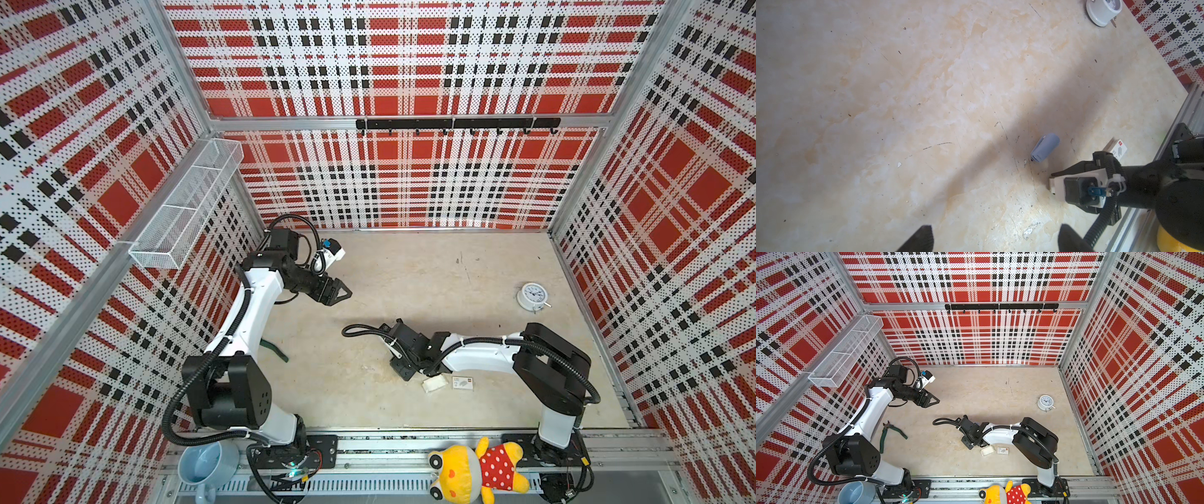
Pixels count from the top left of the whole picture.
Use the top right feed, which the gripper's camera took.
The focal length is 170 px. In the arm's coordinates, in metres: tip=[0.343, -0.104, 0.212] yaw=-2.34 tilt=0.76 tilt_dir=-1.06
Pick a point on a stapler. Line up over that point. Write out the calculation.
Stapler: pixel (1045, 151)
Where the gripper would land: (961, 203)
Offset right in the picture ~ 0.150 m
Offset up in the picture ~ 0.085 m
Picture right, in the arm's axes = (cos(yaw), sin(yaw)) = (cos(-2.34), sin(-2.34)) = (-0.696, -0.718)
Picture up, in the arm's axes = (-sin(yaw), cos(yaw)) = (0.718, -0.696)
Move = offset right * picture right + offset up * picture up = 0.150 * (-0.696, -0.718) + 0.085 * (0.718, -0.696) = (-0.043, -0.167) m
Target = tip + move = (0.343, -0.104) + (-0.043, -0.167) = (0.300, -0.271) m
Distance to move = sqrt((-0.043)**2 + (-0.167)**2) = 0.172 m
Lined up before the move (within 0.02 m)? 0.172 >= 0.02, so no
